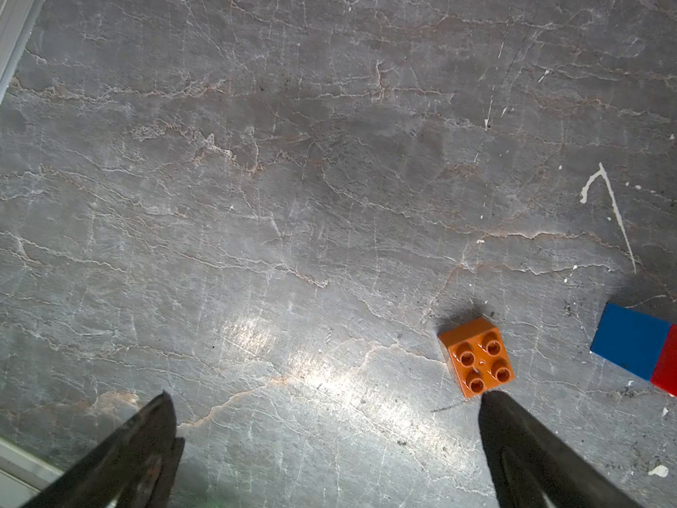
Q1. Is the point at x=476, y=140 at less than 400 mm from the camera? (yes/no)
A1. yes

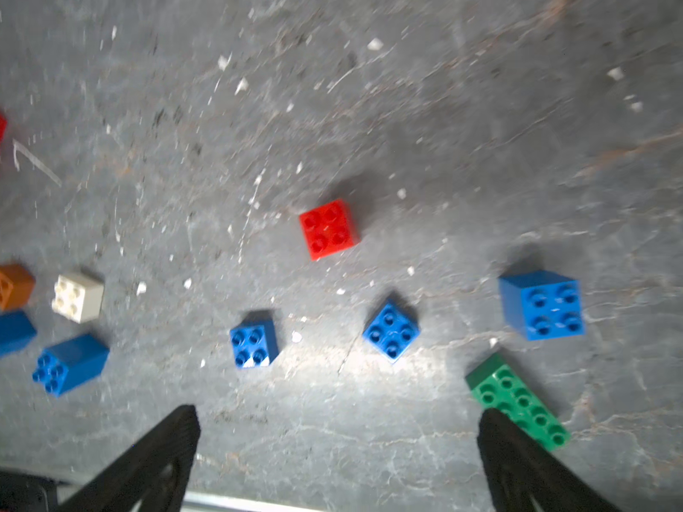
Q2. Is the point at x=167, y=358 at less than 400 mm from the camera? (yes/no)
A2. yes

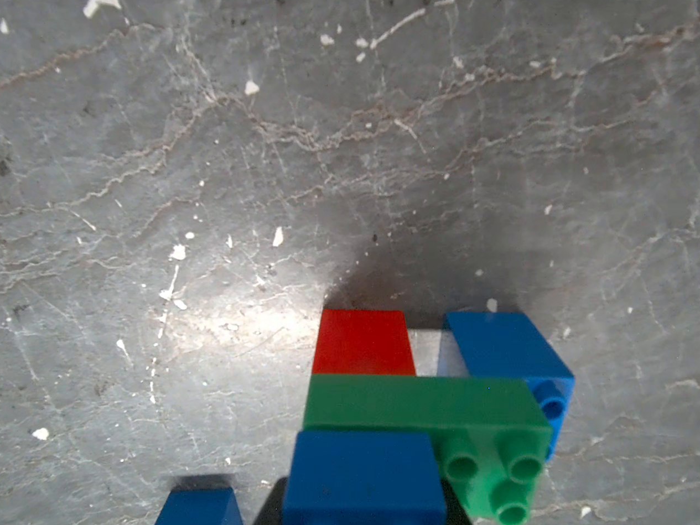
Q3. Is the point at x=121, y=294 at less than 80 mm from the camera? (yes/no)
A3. no

